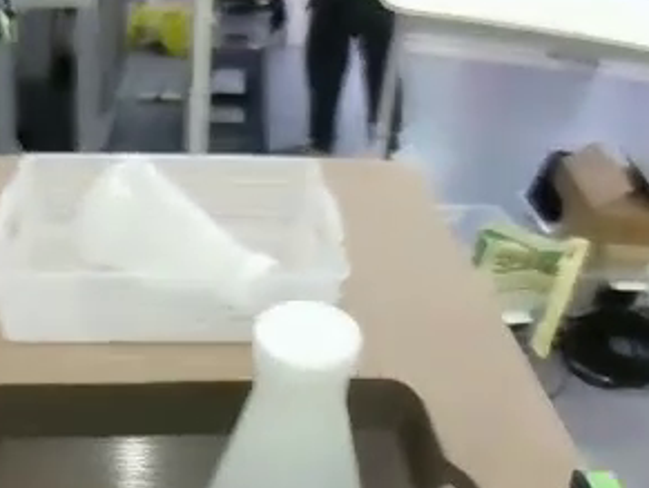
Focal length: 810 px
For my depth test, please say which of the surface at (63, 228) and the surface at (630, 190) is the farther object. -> surface at (630, 190)
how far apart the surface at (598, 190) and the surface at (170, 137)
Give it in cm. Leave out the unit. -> 164
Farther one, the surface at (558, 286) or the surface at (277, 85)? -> surface at (277, 85)
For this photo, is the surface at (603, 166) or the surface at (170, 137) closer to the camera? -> surface at (603, 166)
